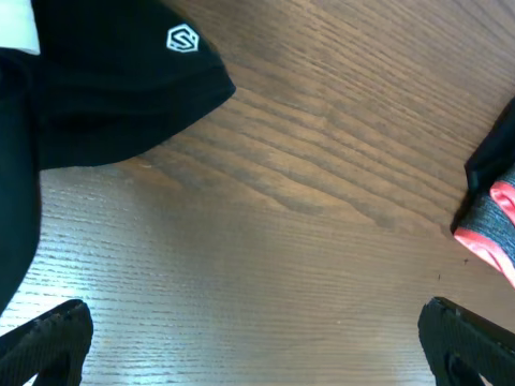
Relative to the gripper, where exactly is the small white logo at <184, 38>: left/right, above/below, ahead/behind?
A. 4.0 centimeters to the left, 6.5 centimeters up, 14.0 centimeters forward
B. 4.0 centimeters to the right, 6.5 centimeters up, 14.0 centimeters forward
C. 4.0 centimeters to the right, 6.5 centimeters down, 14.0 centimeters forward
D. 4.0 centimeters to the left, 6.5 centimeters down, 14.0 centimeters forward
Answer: A
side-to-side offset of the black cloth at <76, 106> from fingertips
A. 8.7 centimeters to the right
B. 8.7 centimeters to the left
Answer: B
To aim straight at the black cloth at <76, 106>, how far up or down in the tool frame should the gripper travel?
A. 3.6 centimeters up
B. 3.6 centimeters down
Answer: A
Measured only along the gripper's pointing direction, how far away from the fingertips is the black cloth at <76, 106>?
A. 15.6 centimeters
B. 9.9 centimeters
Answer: B
